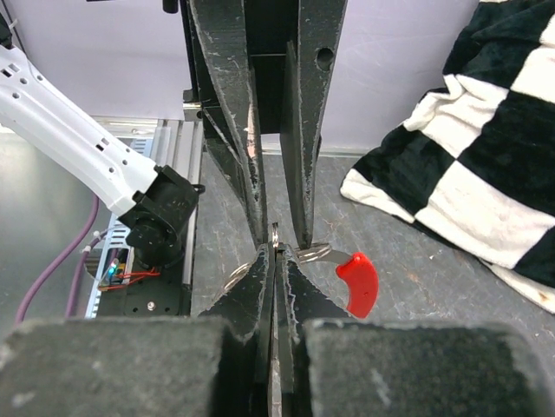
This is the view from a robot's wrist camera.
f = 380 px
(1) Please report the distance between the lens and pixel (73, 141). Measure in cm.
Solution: ~38.8 cm
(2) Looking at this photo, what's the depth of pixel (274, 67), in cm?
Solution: ~17.5 cm
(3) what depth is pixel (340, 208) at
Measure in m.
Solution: ~0.646 m
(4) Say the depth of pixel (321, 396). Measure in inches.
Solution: ~1.2 in
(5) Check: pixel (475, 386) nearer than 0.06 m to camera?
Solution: yes
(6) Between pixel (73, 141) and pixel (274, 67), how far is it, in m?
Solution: ~0.299 m
